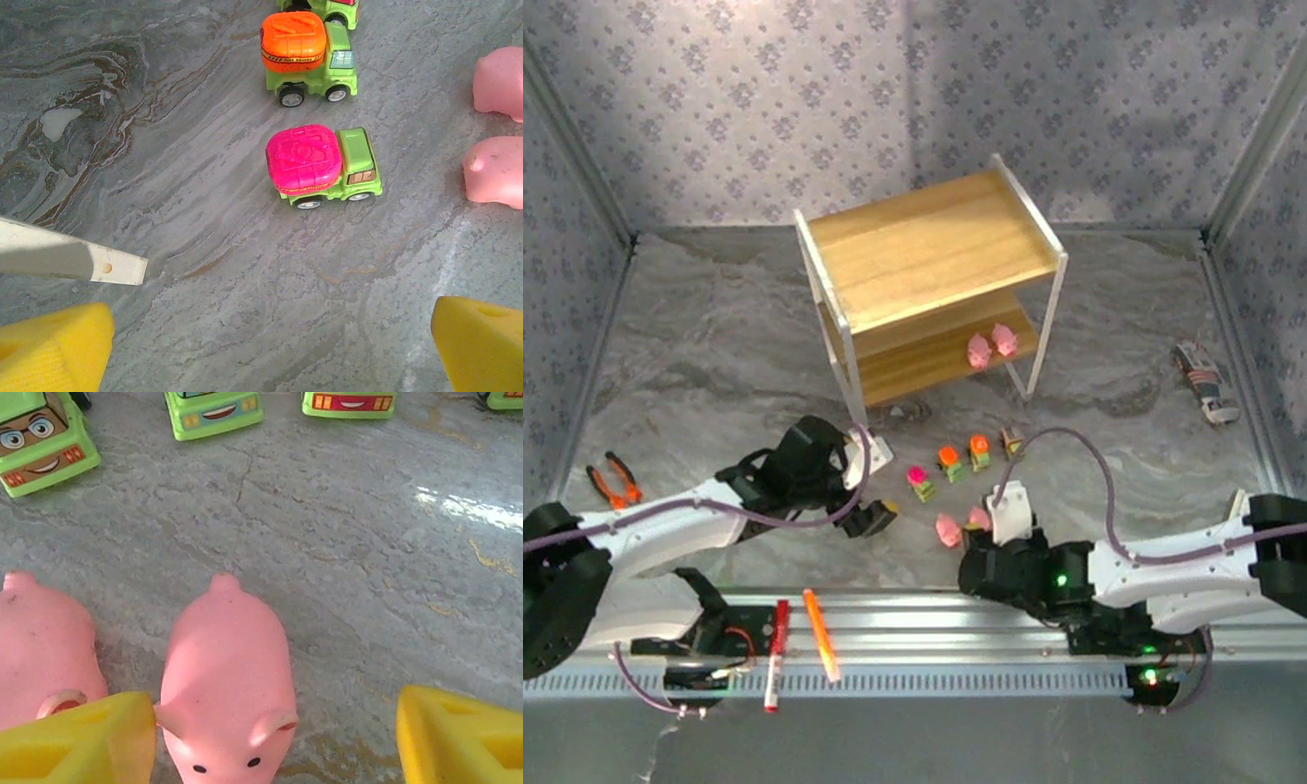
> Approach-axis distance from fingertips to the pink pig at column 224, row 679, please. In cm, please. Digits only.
0.7
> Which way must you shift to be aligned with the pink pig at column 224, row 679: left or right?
left
